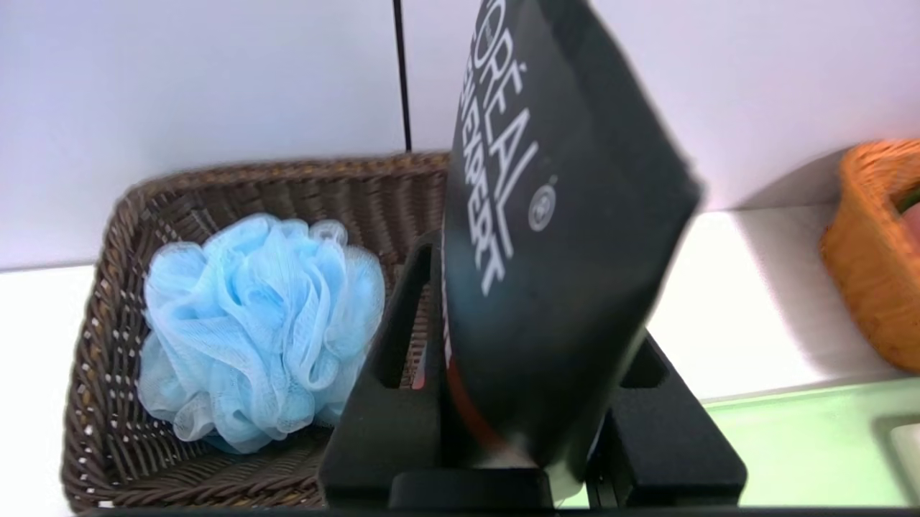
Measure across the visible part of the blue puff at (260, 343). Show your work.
True size ≈ 13.3 cm
Edge pixels: (253, 451), (270, 215)
Apparent size = √((270 − 253)² + (451 − 215)²) = 237 px
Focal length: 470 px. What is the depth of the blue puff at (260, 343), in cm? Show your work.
Depth = focal length × true size / apparent size = 470 × 13.3 / 237 = 26.4 cm
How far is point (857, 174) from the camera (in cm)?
35.2
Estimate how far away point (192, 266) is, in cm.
24.7
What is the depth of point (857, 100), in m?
0.321
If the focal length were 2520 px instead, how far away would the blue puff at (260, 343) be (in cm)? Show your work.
Depth = focal length × true size / apparent size = 2520 × 13.3 / 237 = 141.4 cm
